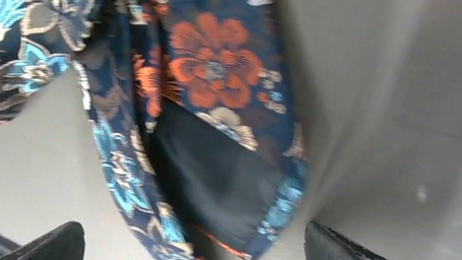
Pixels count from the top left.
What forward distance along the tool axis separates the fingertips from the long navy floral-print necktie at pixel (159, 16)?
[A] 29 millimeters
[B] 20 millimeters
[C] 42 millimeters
C
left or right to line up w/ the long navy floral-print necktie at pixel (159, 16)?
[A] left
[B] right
A
